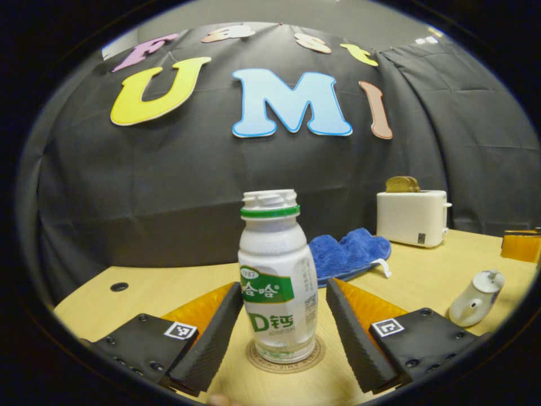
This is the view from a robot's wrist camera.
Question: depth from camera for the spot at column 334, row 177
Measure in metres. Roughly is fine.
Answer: ~0.49 metres.

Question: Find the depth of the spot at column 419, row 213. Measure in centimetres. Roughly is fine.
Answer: ~35 centimetres.

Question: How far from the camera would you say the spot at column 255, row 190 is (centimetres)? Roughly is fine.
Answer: ~46 centimetres.

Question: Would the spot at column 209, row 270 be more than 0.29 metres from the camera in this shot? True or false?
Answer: True.

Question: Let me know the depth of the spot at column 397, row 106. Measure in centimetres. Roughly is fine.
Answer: ~53 centimetres.

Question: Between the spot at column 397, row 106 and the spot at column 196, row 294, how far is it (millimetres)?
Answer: ~1011 millimetres.

